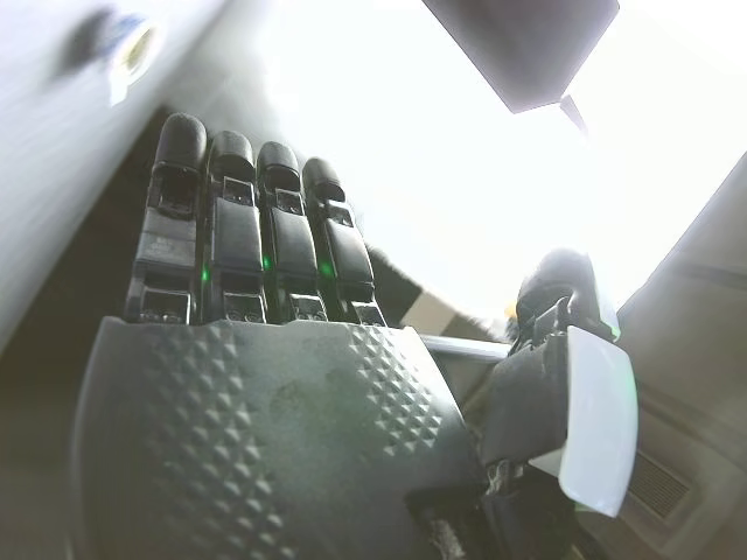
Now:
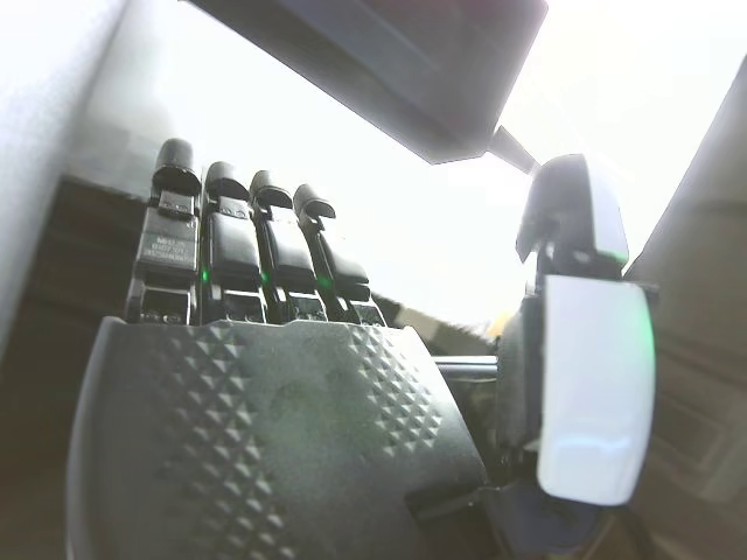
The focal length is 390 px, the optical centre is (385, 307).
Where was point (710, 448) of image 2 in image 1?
[676, 505]
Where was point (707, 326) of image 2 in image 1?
[687, 385]
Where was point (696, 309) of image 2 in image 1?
[678, 368]
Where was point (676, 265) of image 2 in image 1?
[664, 323]
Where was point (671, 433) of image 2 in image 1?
[641, 485]
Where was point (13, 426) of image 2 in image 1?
[45, 329]
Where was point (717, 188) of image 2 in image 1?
[710, 257]
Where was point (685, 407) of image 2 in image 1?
[657, 461]
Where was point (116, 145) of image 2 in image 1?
[202, 92]
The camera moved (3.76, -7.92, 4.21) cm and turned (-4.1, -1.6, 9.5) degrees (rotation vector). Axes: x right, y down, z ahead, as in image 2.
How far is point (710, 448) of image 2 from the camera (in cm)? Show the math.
In image 1: (676, 505)
Lens distortion: too large to triangulate
Depth by eye ≈ 150.1 cm
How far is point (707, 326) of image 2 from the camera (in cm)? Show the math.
In image 1: (687, 385)
Lens distortion: too large to triangulate
Depth by eye ≈ 152.0 cm
